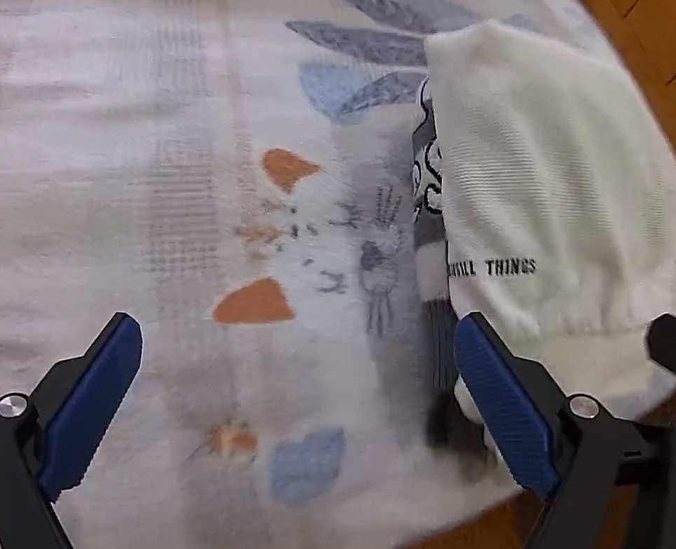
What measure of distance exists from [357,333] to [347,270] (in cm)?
4.4

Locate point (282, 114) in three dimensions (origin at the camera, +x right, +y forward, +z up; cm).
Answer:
(-4.4, 32.3, 12.7)

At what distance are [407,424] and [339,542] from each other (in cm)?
9.3

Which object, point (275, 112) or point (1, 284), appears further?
point (275, 112)

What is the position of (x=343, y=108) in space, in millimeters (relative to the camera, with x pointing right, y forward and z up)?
(6, 343, 139)

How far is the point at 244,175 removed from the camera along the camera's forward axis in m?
0.30

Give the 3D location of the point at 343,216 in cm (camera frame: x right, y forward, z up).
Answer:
(0.4, 31.2, 4.2)

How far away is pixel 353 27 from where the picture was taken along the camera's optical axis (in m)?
0.38

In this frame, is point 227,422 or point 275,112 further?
point 275,112

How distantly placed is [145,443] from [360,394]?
13.8cm

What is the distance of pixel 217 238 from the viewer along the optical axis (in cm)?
27.8

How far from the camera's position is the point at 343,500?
25.3cm

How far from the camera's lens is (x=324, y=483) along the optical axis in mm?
253

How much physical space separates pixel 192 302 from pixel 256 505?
0.444 ft

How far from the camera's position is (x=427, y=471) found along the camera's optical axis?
0.28 metres

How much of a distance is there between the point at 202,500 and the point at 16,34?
40.7 cm

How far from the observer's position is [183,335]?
253 mm

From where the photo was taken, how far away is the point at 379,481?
263mm

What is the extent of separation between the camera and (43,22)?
0.900 ft

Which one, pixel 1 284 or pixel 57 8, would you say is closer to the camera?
pixel 1 284

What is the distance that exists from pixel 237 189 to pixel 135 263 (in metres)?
0.09
